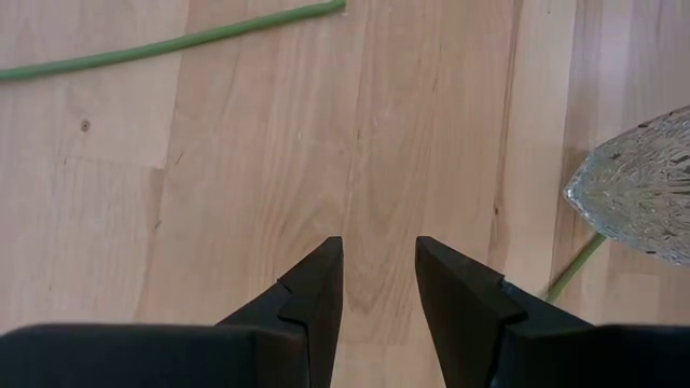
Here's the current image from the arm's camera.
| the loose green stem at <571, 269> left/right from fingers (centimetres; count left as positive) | -14 |
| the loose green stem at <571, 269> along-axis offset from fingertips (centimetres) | 10 |
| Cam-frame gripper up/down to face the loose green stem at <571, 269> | down |
